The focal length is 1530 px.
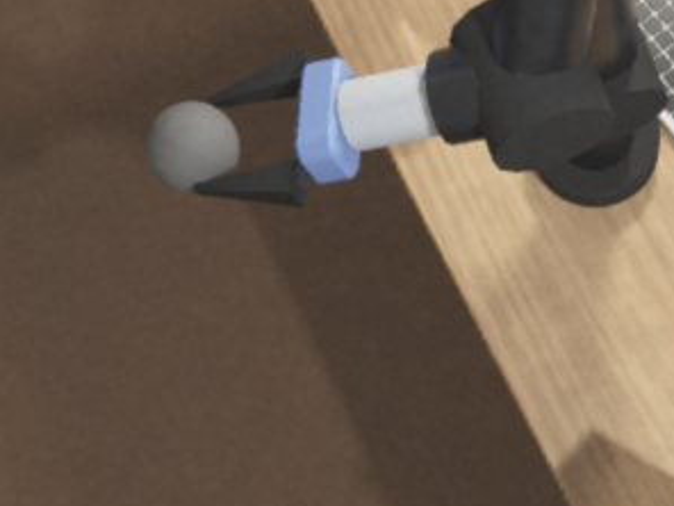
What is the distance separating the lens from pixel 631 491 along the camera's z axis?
4.552ft

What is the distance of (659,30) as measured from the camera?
150.9 centimetres

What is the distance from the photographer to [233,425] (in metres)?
2.210

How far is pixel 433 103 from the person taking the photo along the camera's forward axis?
111.9cm
